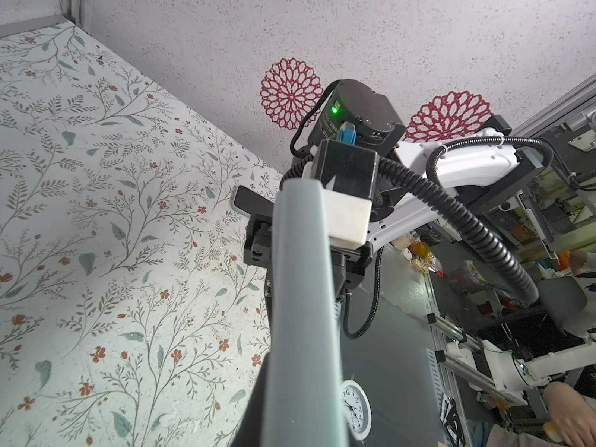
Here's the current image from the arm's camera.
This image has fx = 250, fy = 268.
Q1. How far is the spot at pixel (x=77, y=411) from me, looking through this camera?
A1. 0.283 meters

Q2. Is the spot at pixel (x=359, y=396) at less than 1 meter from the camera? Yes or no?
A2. Yes

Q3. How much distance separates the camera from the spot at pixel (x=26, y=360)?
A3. 0.278 meters

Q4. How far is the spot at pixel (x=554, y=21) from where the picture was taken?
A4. 0.506 meters

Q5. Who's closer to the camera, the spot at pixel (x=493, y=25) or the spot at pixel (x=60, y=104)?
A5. The spot at pixel (x=60, y=104)

